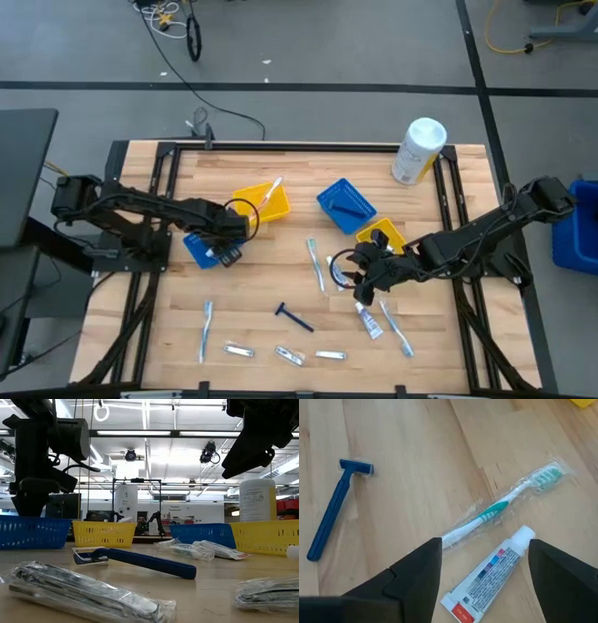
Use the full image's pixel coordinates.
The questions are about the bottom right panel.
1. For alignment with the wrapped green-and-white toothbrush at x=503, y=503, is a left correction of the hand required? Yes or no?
no
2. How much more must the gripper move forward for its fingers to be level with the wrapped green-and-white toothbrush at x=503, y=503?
14.0 centimetres or so.
